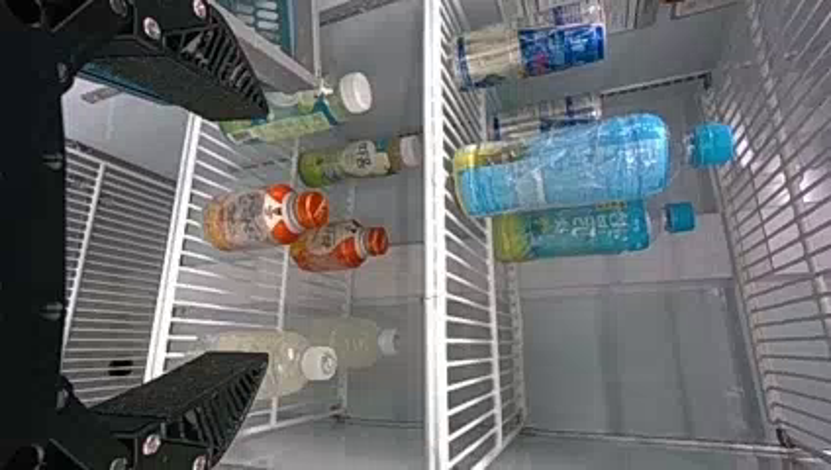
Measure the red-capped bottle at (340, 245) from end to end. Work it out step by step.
Real size ≈ 13.5 cm
Endpoints: (290, 250), (386, 241)
Size in pixels = √((386 − 290)² + (250 − 241)²) = 96 px
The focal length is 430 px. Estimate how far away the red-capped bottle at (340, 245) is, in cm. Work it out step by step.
Distance from the camera = focal length × real size ÷ size in pixels = 430 × 13.5 ÷ 96 = 60.5 cm
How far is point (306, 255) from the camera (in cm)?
57.6
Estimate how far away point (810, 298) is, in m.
0.366
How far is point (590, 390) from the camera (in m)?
0.571
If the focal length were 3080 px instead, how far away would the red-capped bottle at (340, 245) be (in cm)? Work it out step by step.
Distance from the camera = focal length × real size ÷ size in pixels = 3080 × 13.5 ÷ 96 = 433.1 cm
